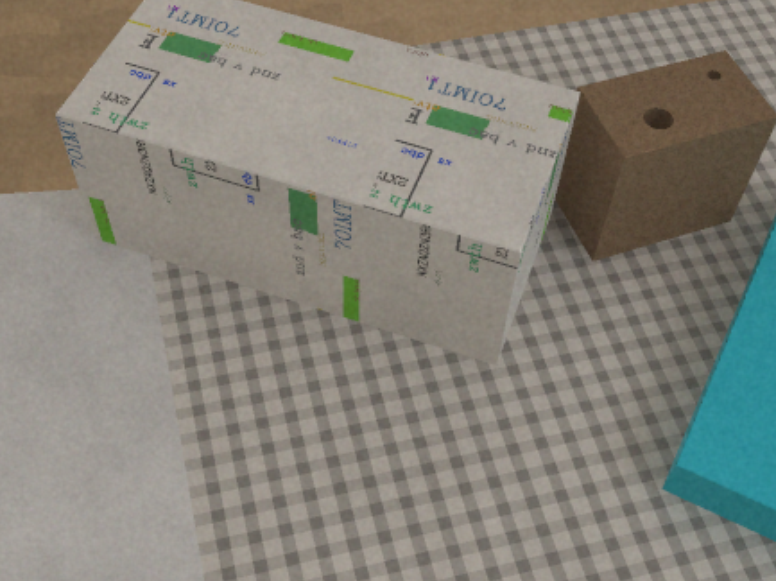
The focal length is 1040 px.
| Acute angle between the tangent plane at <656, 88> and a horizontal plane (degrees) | 0 |
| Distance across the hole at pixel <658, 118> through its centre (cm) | 1.4 |
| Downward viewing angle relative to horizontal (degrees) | 54 |
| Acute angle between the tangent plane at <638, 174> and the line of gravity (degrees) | 0 |
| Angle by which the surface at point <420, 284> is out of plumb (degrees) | 0 |
